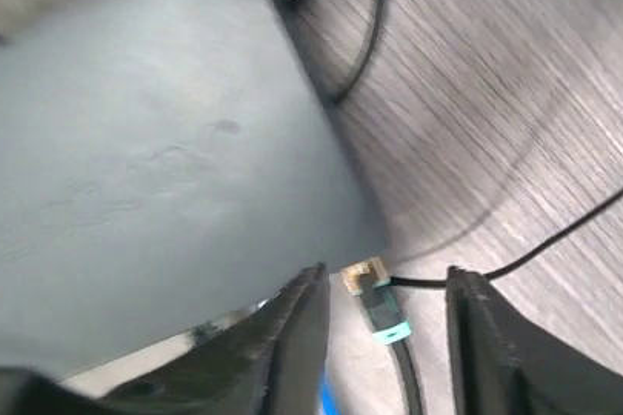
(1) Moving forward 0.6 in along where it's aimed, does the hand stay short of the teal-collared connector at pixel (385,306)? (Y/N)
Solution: Y
